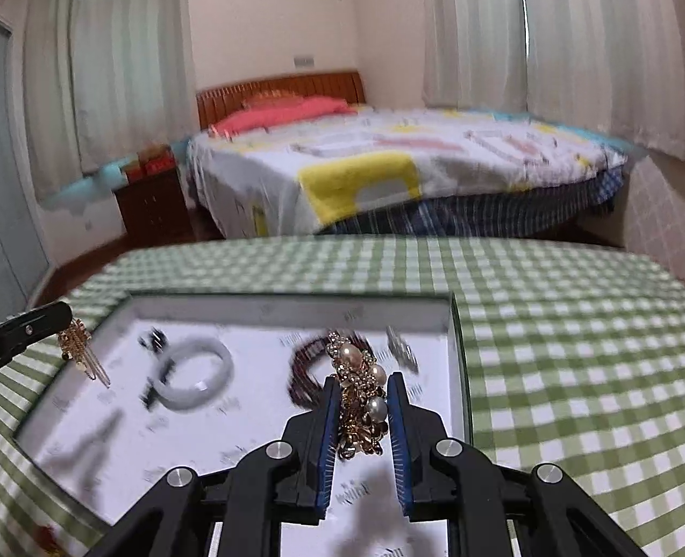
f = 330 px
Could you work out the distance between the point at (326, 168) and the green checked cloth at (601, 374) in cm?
46.5cm
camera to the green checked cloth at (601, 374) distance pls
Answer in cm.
18.4cm
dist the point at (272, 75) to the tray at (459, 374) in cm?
271.3cm
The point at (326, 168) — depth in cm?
51.1cm
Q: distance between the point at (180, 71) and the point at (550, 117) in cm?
228.4cm
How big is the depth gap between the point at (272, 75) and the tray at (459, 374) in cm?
203.7cm
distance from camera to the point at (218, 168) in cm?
108.9cm
